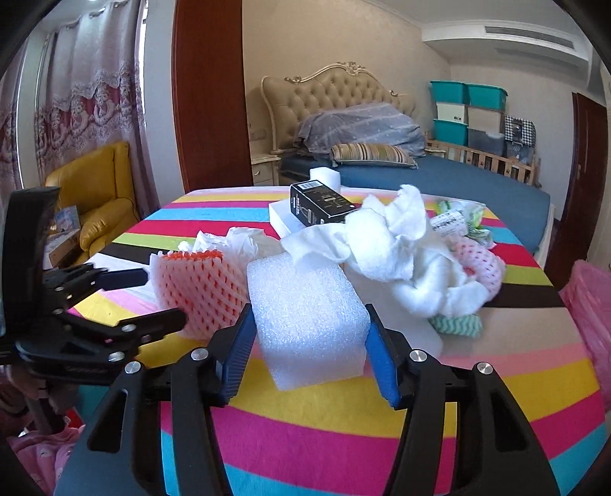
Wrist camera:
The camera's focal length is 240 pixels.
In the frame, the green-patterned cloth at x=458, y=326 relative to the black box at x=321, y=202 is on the right.
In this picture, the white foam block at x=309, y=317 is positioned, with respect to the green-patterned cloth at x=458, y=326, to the left.
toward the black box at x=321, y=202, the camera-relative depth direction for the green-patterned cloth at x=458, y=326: farther
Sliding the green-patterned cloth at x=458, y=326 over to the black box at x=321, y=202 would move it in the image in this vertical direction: up.
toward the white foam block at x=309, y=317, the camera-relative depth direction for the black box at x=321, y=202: closer
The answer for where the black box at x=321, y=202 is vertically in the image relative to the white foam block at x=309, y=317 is up.
